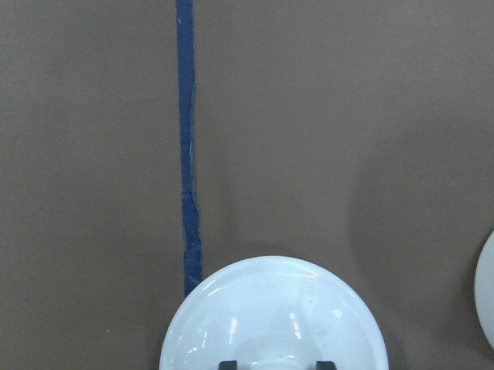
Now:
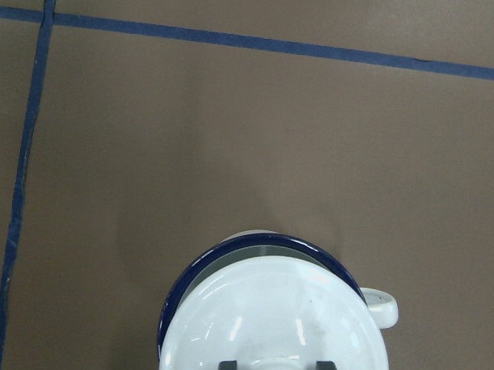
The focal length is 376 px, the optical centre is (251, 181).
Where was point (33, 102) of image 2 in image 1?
[188, 77]
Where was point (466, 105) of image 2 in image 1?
out of view
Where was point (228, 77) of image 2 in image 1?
out of view
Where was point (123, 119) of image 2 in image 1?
[316, 78]
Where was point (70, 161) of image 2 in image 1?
[255, 150]
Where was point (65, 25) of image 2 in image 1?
out of view
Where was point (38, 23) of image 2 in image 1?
out of view
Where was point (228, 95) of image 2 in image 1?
[452, 22]
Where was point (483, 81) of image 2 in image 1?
out of view
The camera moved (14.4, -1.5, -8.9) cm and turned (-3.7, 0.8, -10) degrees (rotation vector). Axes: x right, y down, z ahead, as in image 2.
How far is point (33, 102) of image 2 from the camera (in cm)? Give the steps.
In image 1: (188, 77)
Lens distortion: small
Corrected for the turn = (188, 77) rotated by (3.7, -0.8, 10) degrees = (203, 40)
Disparity in x = 203 − 33 = 170 px
Pixels from centre = 203 − 251 = -48 px
Depth = (focal length × move right − pixels from centre × move ahead) / disparity = (376 × 14.4 − (-48) × (-8.9)) / 170 = (5414.4 − 427.2) / 170 = 4987.2 / 170 = 29.3 cm
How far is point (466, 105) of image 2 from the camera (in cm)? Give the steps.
In image 1: out of view, so can't triangulate
Depth by eye ≈ 30.1 cm
